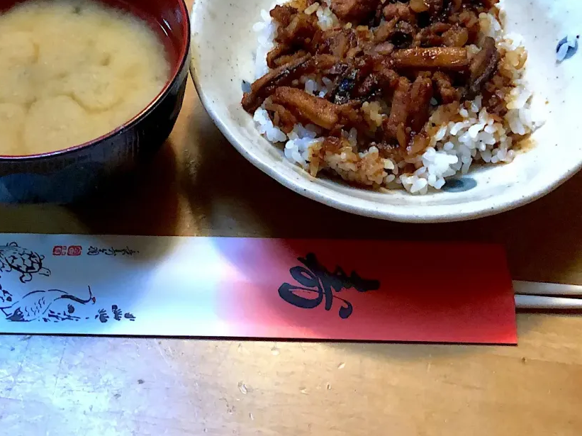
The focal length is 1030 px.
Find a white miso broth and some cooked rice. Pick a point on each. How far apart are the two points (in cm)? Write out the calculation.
White miso broth: at (42, 76), depth ≈ 33.8 cm
Cooked rice: at (449, 132), depth ≈ 35.1 cm
Gap across the image ≈ 13.8 cm
Depth gap = 35.1 - 33.8 = 1.3 cm
Distance = sqrt(gap across the image^2 + depth gap^2) = sqrt(13.8^2 + 1.3^2) = 13.9 cm
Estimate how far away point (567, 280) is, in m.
0.341
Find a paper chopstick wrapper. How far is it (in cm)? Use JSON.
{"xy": [217, 290], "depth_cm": 33.3}
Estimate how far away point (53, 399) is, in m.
0.317
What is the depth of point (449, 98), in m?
0.357
